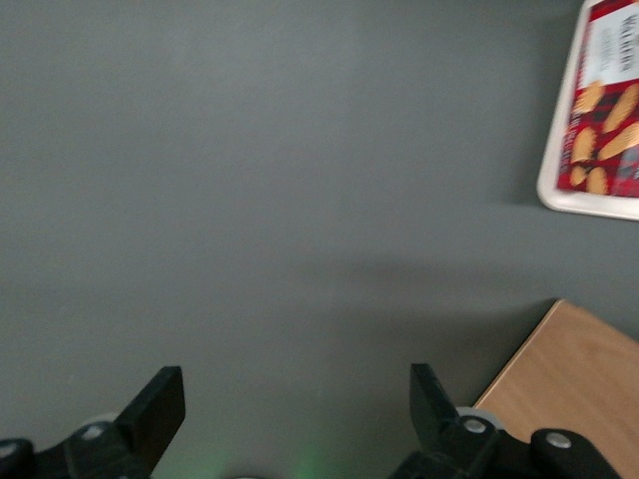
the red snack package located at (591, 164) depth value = 44.8 centimetres.
